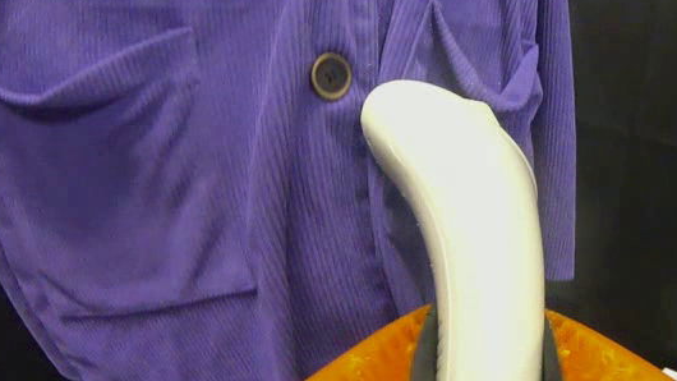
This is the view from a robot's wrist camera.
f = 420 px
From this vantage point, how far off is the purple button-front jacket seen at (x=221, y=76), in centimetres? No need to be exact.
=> 18 cm
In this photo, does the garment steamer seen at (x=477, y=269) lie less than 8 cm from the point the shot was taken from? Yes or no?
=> No
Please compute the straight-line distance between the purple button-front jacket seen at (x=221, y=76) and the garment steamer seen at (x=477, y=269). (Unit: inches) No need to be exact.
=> 5 in
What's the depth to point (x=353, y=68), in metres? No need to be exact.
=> 0.19 m
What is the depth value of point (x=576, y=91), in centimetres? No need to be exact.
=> 58 cm
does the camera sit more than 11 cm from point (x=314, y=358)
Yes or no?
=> Yes
